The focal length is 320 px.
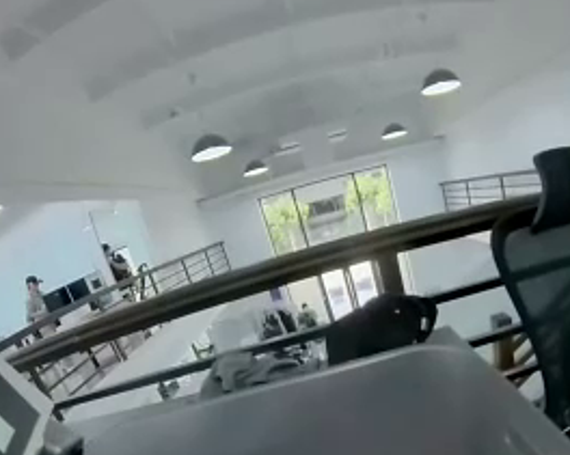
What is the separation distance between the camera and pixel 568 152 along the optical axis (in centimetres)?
56.0

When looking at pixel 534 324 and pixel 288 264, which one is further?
pixel 288 264

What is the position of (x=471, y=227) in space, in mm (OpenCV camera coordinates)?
(481, -18, 766)

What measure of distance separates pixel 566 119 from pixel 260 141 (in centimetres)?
493.6

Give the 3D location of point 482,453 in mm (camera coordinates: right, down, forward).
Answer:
(161, 185, 192)

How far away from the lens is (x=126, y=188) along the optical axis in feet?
15.853

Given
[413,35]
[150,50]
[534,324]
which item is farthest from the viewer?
[413,35]

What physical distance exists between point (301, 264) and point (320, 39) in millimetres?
4351

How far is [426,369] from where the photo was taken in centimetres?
22.9

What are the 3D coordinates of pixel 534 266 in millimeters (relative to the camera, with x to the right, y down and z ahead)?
(514, 57, 550)

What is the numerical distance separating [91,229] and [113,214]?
1.359ft

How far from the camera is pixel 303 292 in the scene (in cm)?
730.6

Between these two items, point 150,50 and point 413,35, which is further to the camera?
point 413,35

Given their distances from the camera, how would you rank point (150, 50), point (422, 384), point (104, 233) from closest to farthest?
1. point (422, 384)
2. point (150, 50)
3. point (104, 233)

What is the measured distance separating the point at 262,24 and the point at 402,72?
2563 mm

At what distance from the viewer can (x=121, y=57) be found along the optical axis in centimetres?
369.9

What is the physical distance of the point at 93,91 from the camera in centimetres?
401.9

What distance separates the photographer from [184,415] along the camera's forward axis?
10.37 inches

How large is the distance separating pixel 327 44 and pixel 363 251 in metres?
4.428

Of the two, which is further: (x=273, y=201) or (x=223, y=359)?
(x=273, y=201)

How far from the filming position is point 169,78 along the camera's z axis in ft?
14.195

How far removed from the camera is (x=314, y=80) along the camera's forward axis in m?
5.154

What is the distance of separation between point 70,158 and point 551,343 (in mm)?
4711
